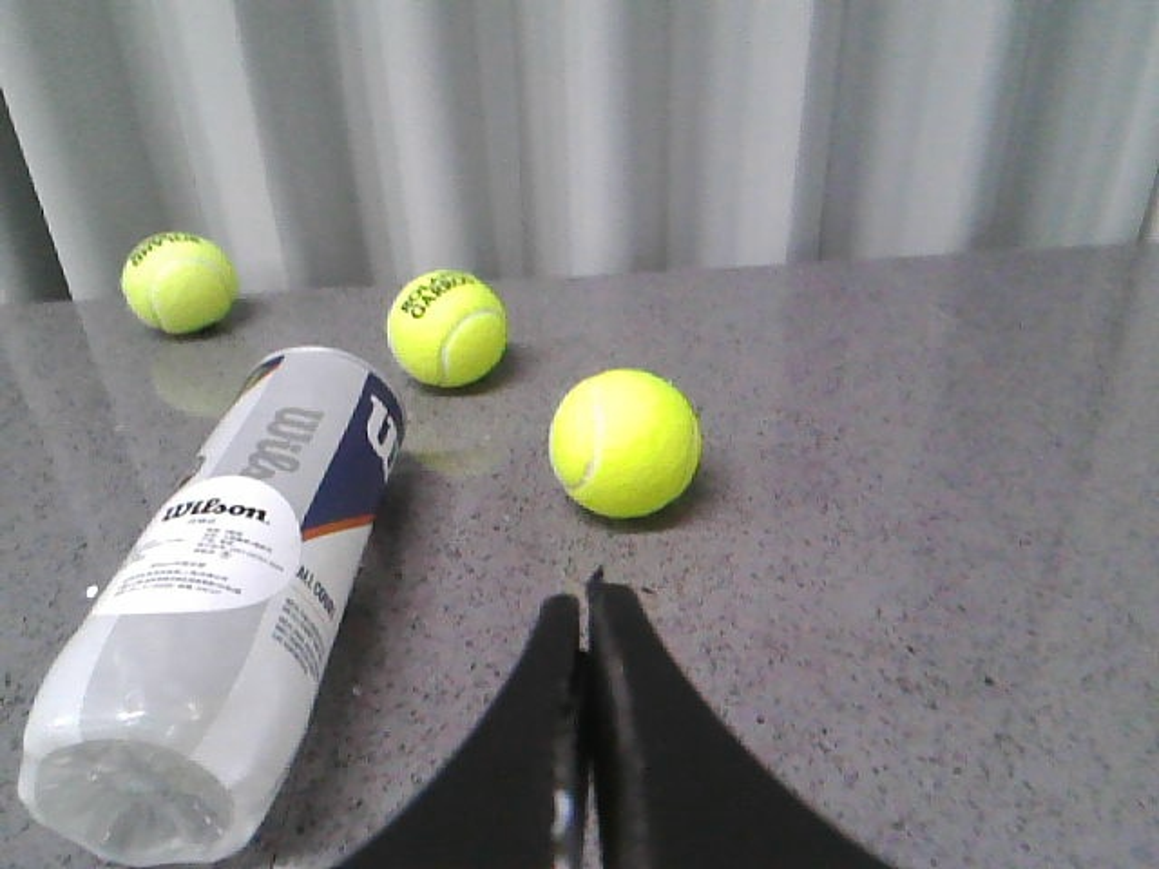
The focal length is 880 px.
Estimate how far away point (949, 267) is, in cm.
63.7
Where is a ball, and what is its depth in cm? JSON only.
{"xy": [627, 444], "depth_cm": 35.8}
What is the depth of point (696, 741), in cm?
7.8
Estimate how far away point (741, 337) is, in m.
0.551
